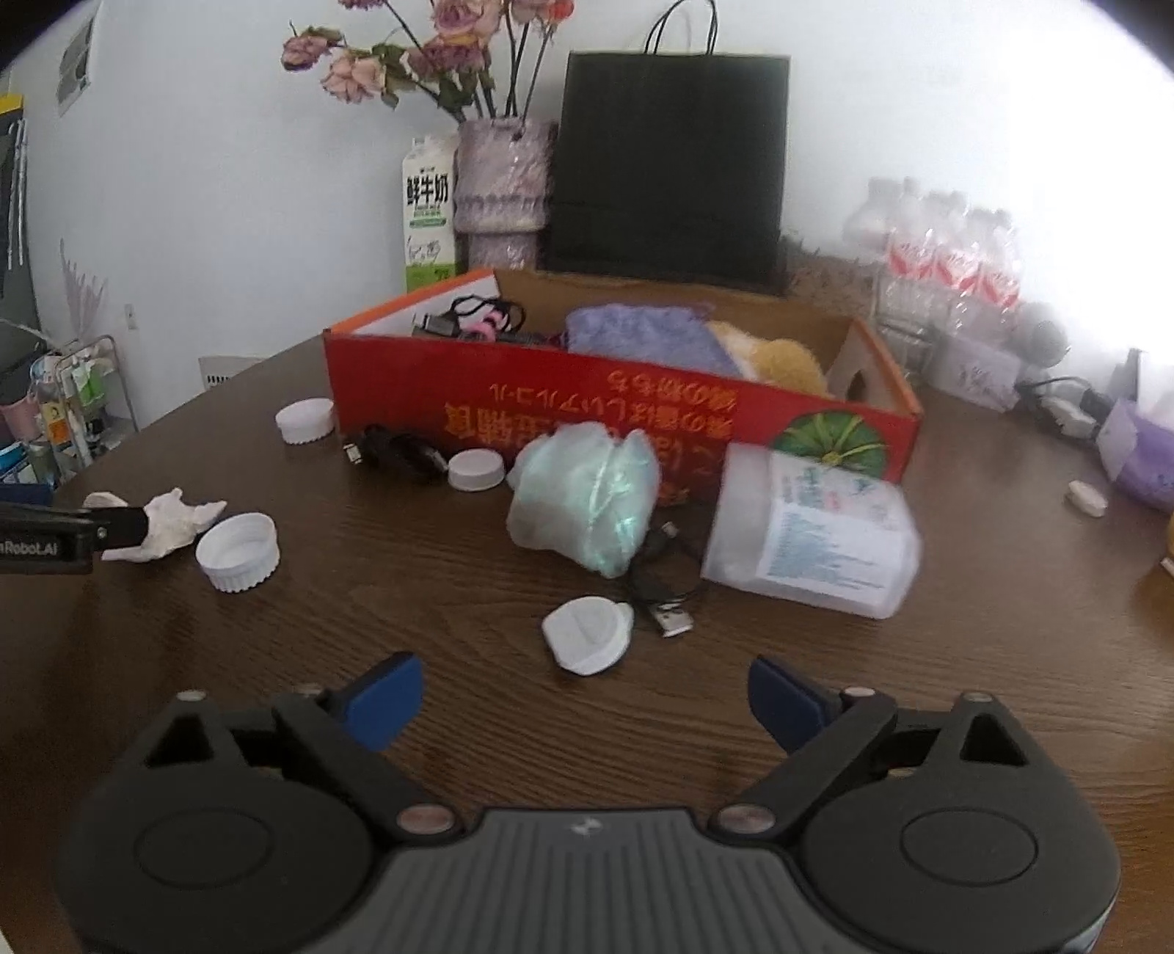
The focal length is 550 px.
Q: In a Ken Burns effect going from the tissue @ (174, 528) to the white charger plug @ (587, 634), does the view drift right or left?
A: right
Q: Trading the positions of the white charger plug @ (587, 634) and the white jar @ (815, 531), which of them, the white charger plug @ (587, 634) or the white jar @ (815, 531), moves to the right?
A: the white charger plug
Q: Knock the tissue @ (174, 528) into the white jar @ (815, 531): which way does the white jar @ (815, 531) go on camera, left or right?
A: right
